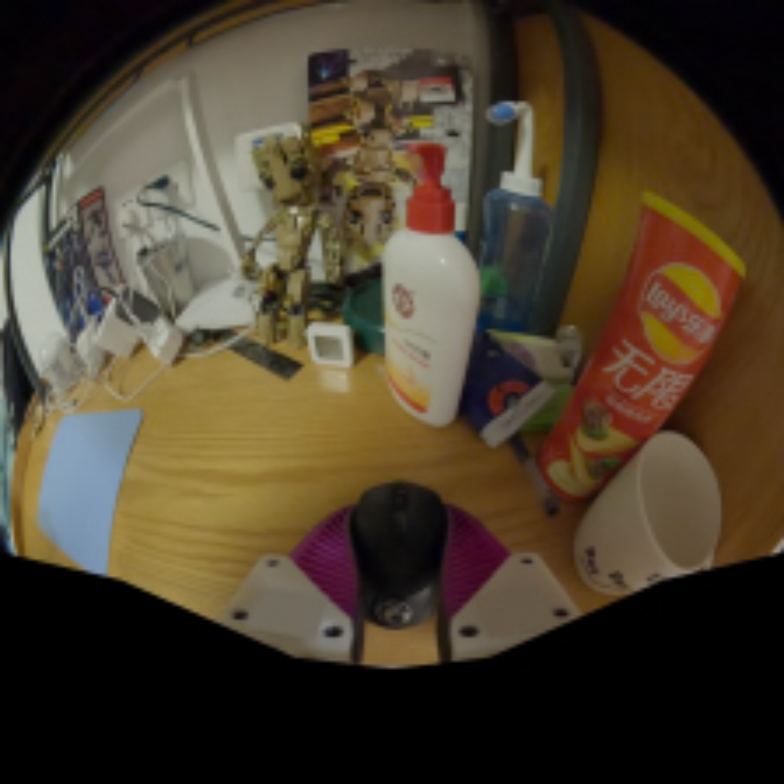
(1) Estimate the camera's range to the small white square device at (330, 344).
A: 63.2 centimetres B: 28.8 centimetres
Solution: B
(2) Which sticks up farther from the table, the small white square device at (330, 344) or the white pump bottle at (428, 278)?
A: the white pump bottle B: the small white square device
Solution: A
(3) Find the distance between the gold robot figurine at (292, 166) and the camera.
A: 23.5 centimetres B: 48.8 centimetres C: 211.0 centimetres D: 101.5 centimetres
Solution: A
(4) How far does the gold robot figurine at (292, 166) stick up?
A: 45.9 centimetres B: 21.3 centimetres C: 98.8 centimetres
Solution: B
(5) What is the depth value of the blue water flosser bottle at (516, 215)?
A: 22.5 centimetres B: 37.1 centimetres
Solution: A
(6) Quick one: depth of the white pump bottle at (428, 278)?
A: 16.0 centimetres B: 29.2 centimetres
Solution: A
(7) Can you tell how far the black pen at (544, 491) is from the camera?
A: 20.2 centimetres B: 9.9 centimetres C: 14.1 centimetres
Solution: A
